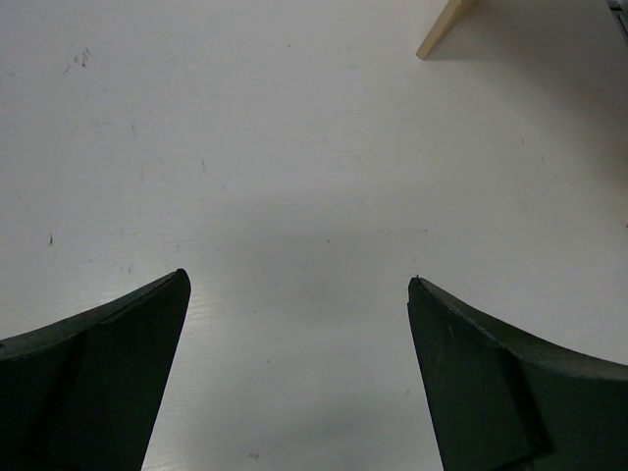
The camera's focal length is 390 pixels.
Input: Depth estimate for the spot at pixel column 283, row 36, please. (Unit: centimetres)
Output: Around 50.2 centimetres
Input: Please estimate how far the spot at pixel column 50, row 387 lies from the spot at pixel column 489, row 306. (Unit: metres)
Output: Around 0.459 metres
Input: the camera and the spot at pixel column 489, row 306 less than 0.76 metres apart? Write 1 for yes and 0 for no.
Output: 1
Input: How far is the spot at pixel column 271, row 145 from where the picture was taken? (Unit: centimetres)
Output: Around 45.0 centimetres
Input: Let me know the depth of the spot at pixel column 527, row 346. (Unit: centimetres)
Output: Around 8.2 centimetres
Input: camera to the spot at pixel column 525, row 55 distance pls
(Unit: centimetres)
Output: Around 59.3 centimetres
